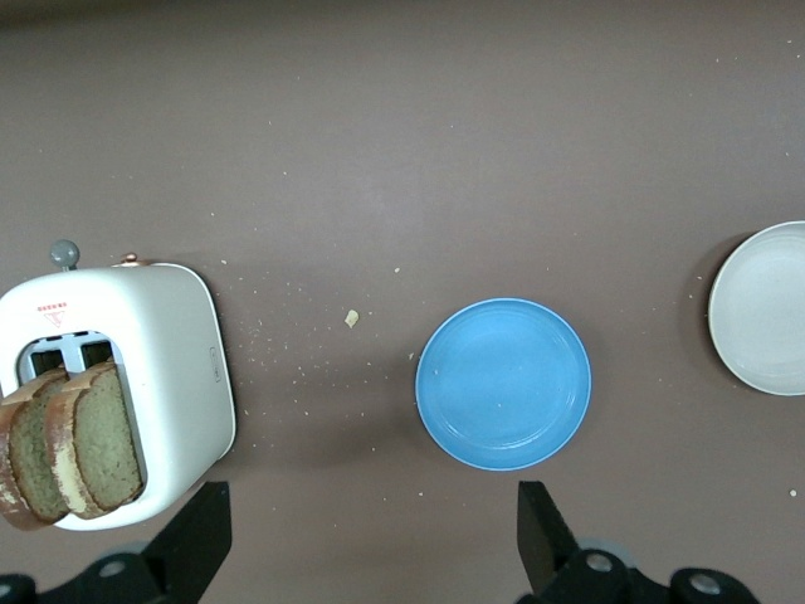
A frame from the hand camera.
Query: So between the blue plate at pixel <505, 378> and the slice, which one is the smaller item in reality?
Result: the slice
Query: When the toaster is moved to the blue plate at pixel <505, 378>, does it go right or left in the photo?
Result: right
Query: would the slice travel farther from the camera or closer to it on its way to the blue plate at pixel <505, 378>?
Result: farther
